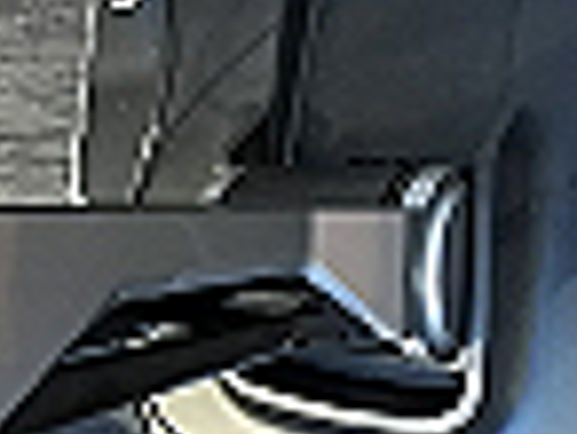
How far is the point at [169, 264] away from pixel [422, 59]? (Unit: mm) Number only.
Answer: 340
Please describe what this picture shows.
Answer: The picture is a blurry close-up of a grey, angular part meeting a shiny, rounded part, with dark surfaces around them, a bluish area on the right and a pale, curved shape below.
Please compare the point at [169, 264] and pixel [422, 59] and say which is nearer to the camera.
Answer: point at [169, 264]
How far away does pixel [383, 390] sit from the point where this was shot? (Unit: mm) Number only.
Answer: 493
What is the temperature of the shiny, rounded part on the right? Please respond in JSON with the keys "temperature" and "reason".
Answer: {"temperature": null, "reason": "The temperature cannot be determined from a photo."}
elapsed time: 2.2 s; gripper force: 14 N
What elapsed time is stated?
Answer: The stated elapsed time is 2.2 s.
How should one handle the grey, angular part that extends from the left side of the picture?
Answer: Gently, without forcing it.
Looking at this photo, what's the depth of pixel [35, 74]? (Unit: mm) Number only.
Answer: 1174
